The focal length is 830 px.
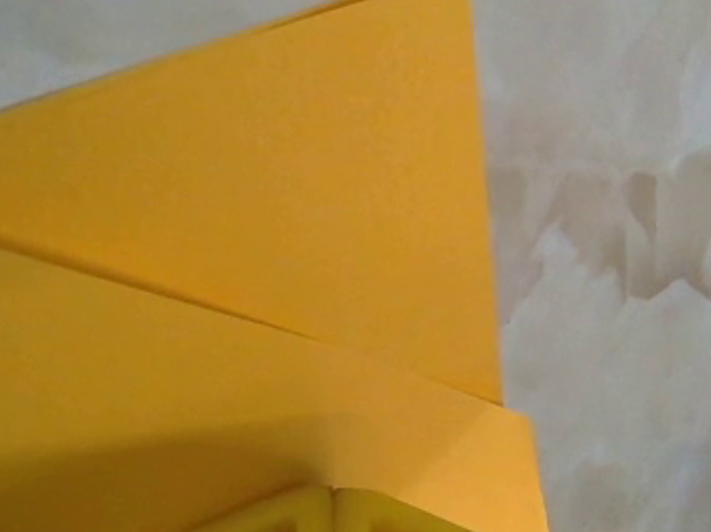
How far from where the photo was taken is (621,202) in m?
0.127

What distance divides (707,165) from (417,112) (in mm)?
78

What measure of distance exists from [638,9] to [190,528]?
0.092 meters

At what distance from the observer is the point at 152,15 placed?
0.067m

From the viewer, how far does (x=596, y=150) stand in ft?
0.390

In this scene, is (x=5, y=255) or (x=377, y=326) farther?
(x=377, y=326)

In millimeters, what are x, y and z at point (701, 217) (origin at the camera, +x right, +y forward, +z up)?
(61, 149, 9)

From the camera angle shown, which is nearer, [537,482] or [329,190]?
[329,190]

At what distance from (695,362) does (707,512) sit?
45 mm

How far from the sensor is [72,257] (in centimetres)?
6.5

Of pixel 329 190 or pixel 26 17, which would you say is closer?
pixel 26 17

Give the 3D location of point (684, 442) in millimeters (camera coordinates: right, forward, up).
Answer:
(65, 167, -35)

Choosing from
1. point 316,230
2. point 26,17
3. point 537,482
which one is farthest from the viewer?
point 537,482

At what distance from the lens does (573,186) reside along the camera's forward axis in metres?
0.117

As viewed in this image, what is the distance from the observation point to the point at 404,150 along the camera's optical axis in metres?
0.089

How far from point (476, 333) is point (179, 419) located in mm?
43

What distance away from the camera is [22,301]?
0.062m

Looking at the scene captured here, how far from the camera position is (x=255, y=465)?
0.271 feet

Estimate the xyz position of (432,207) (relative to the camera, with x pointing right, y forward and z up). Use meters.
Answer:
(0.009, 0.093, 0.007)

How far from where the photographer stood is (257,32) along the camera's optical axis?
0.243 ft

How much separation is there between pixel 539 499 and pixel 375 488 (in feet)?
0.131

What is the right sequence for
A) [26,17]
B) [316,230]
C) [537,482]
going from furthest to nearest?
[537,482], [316,230], [26,17]
